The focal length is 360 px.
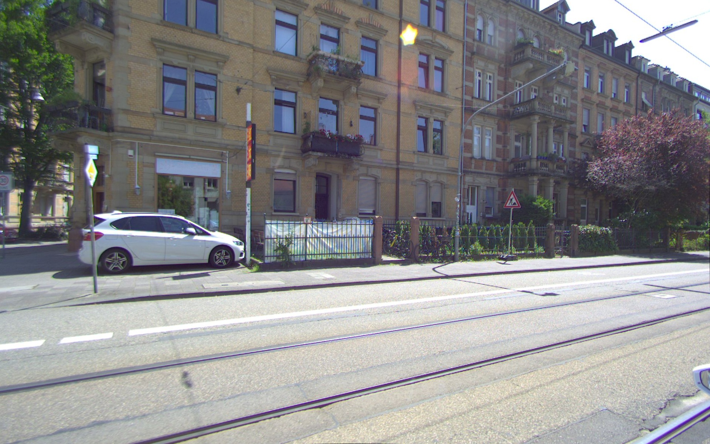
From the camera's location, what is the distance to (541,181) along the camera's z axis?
80.7ft

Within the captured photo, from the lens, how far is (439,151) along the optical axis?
22178 mm

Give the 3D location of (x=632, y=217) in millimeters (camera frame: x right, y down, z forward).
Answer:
(16335, -423, 21612)

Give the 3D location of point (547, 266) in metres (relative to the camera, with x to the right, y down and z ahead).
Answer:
(7.11, 1.52, 13.67)

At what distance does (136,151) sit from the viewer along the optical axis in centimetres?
1421

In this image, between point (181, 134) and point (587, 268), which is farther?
point (181, 134)

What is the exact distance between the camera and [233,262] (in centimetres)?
1167

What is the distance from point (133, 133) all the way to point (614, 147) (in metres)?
30.1

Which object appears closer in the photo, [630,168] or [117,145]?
[117,145]

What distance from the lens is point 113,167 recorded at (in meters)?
13.9

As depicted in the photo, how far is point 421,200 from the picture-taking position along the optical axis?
21670mm

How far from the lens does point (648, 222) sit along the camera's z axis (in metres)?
24.6

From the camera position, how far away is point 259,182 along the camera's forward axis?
55.0ft

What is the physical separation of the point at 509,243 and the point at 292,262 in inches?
414

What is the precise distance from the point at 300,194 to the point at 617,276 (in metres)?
13.0

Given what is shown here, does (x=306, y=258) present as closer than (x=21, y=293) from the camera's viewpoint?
No

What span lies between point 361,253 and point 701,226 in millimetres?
35645

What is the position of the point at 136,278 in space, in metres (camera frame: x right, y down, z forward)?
(-5.17, 1.21, 8.50)

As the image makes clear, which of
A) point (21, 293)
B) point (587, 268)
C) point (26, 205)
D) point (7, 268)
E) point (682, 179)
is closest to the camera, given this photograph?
point (21, 293)

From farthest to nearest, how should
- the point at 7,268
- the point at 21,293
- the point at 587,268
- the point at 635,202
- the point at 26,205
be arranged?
the point at 26,205 → the point at 635,202 → the point at 587,268 → the point at 7,268 → the point at 21,293

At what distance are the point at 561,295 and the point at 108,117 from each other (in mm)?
16248

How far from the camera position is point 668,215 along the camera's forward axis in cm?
2368

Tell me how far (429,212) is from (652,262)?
1066cm
